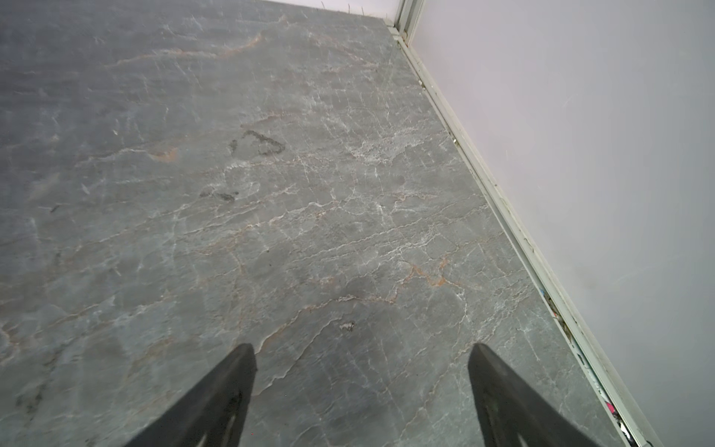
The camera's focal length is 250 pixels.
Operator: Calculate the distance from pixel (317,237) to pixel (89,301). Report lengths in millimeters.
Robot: Approx. 146 mm.
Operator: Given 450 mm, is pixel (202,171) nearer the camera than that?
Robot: Yes.
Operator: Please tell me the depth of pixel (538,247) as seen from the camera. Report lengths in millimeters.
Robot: Approx. 321 mm.
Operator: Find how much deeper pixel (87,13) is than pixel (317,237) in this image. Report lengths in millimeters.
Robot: Approx. 72 mm.
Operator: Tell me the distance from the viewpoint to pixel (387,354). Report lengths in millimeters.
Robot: Approx. 179 mm.
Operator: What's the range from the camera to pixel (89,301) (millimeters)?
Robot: Approx. 155 mm.
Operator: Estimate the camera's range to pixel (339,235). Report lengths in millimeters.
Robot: Approx. 218 mm.
